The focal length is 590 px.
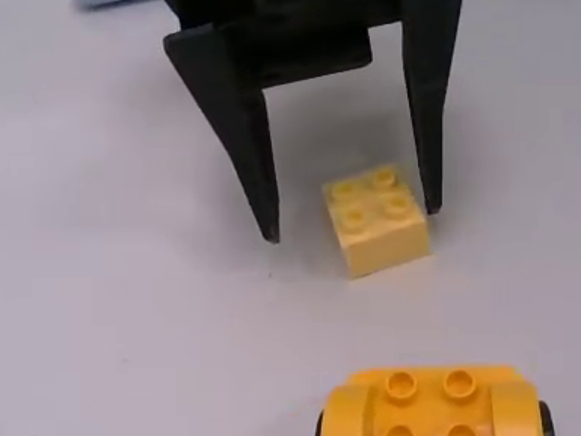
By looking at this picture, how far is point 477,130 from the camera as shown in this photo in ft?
0.872

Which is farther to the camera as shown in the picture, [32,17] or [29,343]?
[32,17]

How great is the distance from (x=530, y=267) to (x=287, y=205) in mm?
107

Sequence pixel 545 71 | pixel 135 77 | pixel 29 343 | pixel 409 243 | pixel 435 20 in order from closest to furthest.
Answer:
pixel 435 20
pixel 409 243
pixel 29 343
pixel 545 71
pixel 135 77

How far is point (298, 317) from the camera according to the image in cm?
21.9

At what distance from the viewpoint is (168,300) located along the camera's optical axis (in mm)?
243

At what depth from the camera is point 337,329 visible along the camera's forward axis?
0.689 ft

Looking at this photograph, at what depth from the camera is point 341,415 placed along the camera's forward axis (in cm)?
15.0

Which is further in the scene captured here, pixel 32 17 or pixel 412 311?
pixel 32 17

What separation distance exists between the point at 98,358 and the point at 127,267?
0.151ft

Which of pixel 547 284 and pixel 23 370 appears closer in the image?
pixel 547 284

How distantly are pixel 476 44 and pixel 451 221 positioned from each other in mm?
130

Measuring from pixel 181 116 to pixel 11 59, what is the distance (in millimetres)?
199

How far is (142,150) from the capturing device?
0.327 meters

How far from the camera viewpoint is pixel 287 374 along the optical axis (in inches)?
7.97

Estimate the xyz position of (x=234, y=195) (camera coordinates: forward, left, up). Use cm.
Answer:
(27.9, 2.6, 1.0)

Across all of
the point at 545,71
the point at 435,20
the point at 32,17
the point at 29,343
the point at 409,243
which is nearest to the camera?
the point at 435,20

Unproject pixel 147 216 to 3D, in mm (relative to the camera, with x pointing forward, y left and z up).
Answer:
(285, 67, 0)

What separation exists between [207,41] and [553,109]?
159mm

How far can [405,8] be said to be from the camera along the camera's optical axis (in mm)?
195

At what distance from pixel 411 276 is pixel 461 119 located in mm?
95

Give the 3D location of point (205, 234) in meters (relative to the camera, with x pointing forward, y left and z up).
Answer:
(0.265, 0.037, -0.008)

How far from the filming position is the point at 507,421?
0.450 feet
